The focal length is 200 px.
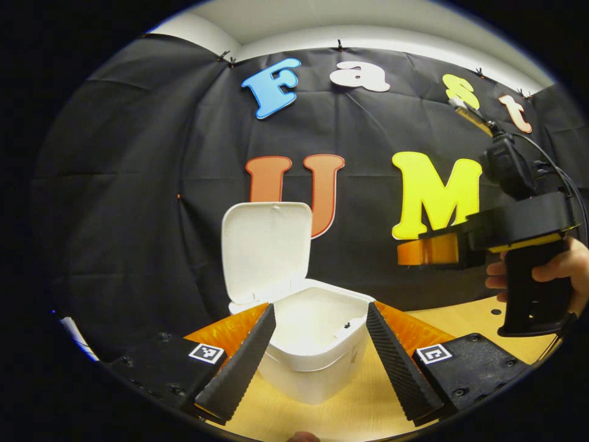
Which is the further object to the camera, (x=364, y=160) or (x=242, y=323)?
(x=364, y=160)

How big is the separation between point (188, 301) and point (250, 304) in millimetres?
476

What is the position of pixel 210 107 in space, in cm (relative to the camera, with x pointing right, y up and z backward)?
(-36.1, 50.7, -61.0)

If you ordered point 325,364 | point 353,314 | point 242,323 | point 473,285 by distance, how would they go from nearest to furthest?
point 242,323 < point 325,364 < point 353,314 < point 473,285

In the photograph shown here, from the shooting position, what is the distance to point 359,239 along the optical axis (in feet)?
1.732

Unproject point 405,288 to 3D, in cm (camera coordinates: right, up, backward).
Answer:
(34.1, -24.5, -51.0)

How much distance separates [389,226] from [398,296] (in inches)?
10.48

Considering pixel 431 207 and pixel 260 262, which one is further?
pixel 431 207

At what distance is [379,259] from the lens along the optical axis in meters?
0.516

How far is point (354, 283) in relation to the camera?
21.01 inches

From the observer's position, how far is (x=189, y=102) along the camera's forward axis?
55.5cm

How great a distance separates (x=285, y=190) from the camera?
57.3 cm

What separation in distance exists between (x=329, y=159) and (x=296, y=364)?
1.843 ft

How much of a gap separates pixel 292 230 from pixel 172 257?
0.489 m

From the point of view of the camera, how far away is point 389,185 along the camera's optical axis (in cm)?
51.1

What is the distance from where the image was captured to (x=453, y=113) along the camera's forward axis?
46.2cm

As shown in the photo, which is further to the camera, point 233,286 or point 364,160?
point 364,160

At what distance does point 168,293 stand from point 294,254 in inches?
20.43

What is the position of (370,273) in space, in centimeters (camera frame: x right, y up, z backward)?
(21.8, -17.6, -52.3)

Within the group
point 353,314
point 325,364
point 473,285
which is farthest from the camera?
point 473,285

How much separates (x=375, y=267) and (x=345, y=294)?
233 millimetres

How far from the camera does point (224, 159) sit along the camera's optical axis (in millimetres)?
612

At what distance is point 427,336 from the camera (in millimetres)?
70
